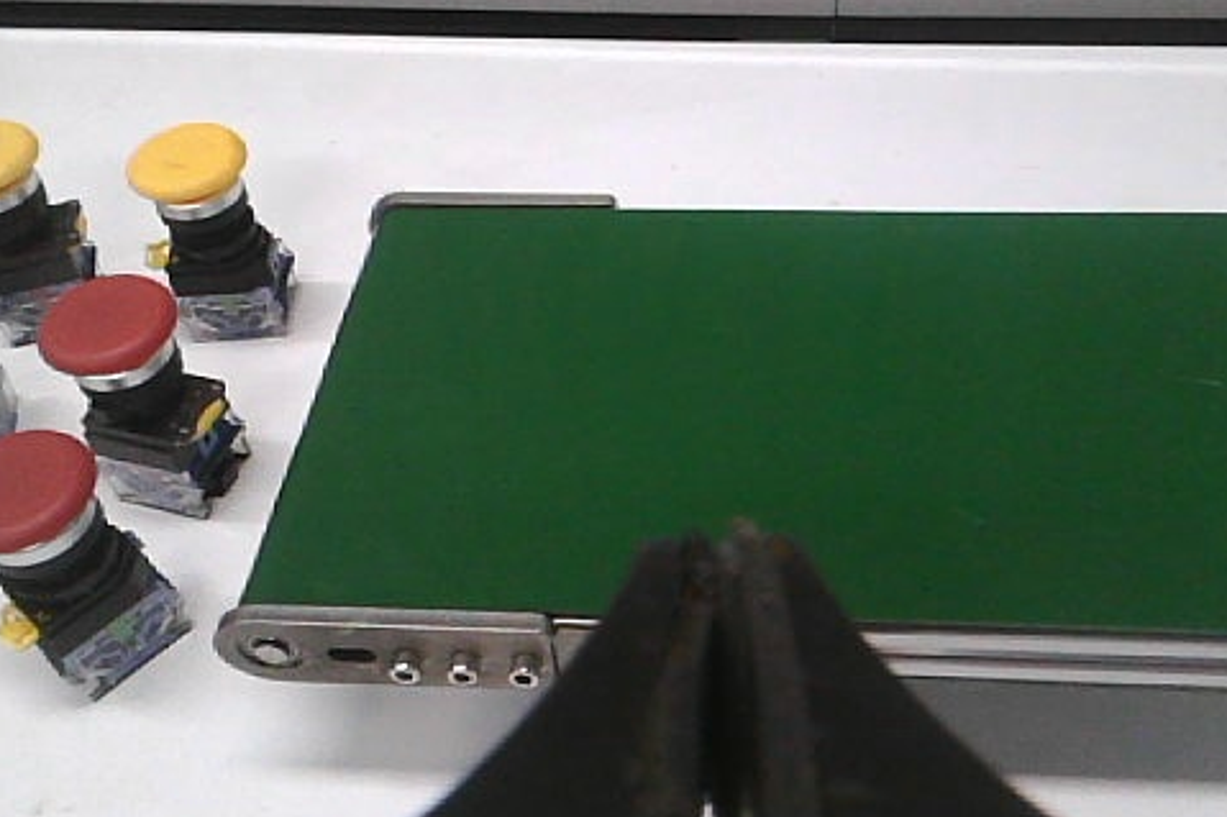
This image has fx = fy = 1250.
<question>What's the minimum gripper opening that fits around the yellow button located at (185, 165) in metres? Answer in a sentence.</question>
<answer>The span of the yellow button located at (185, 165) from edge to edge is 0.037 m.</answer>
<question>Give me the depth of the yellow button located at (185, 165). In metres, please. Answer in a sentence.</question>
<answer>The distance between the lens and the yellow button located at (185, 165) is 0.412 m.</answer>
